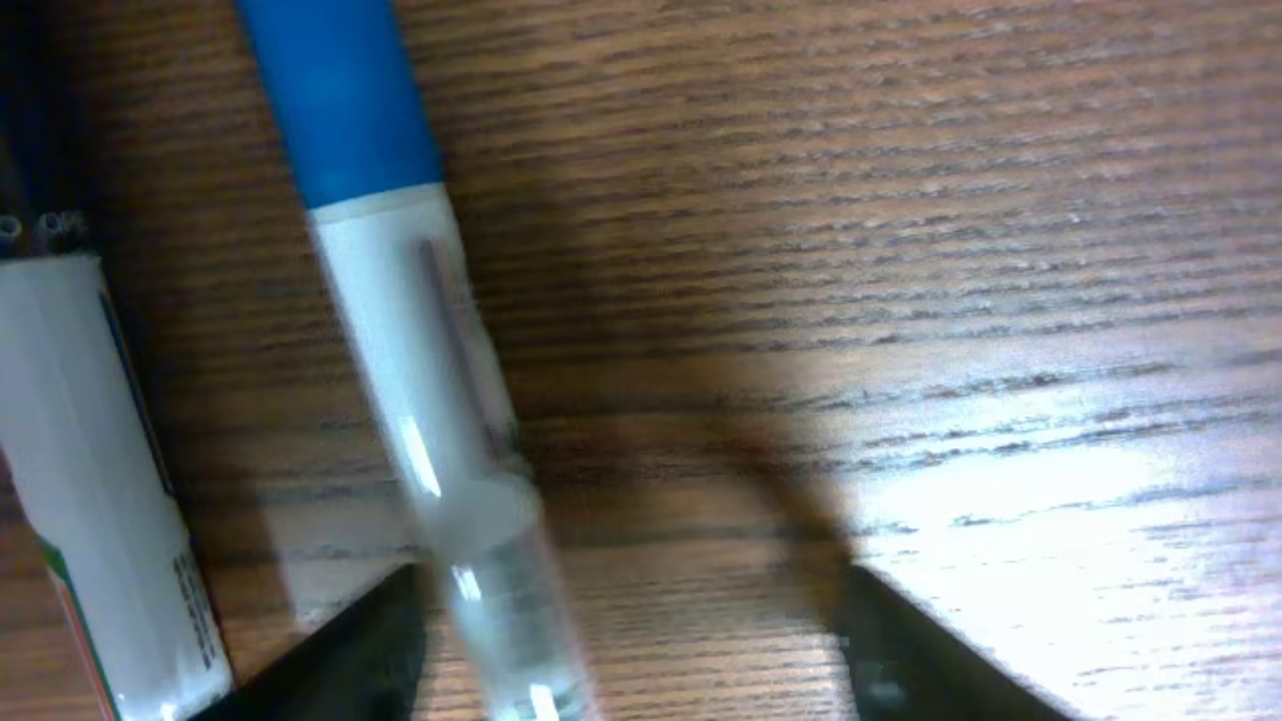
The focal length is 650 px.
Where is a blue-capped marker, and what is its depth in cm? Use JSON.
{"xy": [327, 41], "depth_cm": 7.3}
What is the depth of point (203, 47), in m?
0.079
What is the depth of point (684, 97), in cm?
7.9
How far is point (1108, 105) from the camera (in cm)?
7.9
